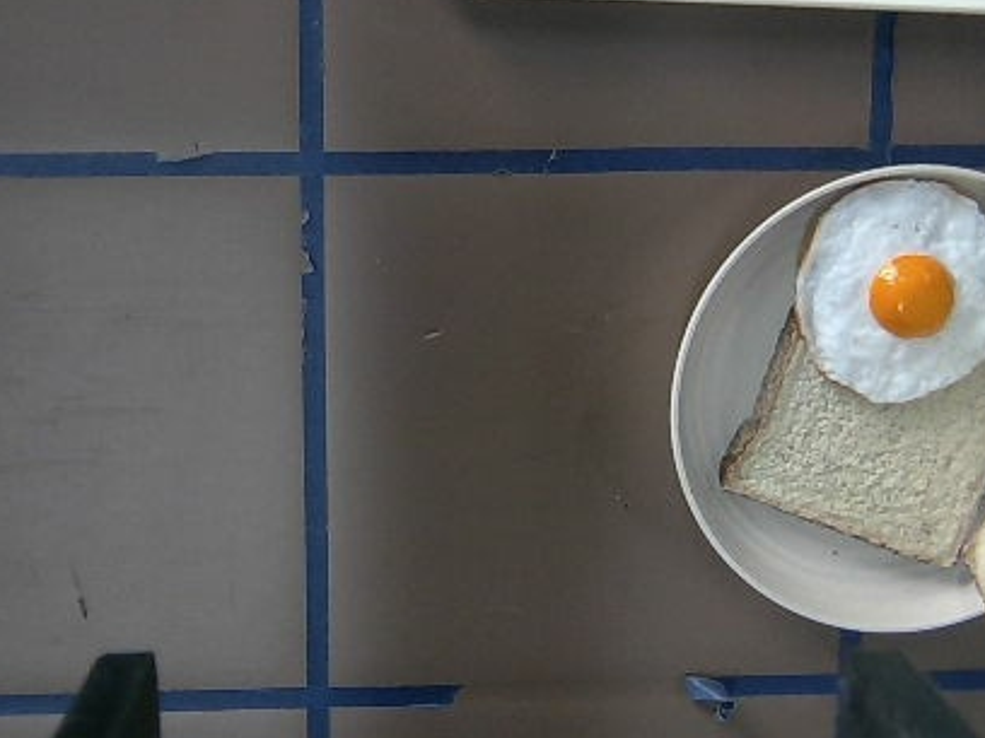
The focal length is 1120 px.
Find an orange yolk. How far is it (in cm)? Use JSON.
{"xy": [908, 295], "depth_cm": 44.4}
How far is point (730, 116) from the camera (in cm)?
46.9
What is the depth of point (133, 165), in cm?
46.4
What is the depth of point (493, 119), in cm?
46.6
